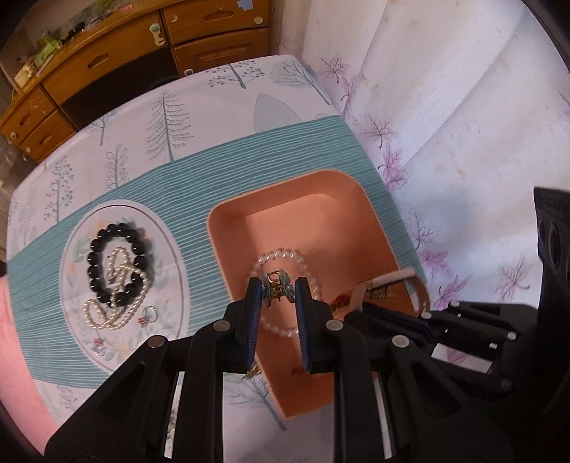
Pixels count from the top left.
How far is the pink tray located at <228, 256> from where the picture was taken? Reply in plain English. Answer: The pink tray located at <228, 256> sits 17.2 cm from the camera.
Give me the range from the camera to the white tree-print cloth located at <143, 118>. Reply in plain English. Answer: In camera coordinates, the white tree-print cloth located at <143, 118> has a depth of 23.9 cm.
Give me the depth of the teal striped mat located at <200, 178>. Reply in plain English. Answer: The teal striped mat located at <200, 178> has a depth from the camera of 21.6 cm.
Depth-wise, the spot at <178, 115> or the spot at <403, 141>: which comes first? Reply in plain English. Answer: The spot at <178, 115> and the spot at <403, 141> differ in depth, and the closer of them is the spot at <178, 115>.
